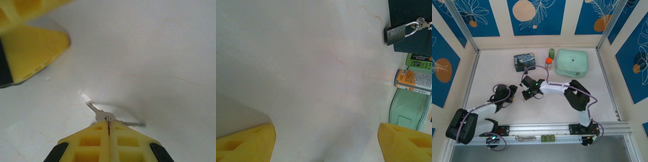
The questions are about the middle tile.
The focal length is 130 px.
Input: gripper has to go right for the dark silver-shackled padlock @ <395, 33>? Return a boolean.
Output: True
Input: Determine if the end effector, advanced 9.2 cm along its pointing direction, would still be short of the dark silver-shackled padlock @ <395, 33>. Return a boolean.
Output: True
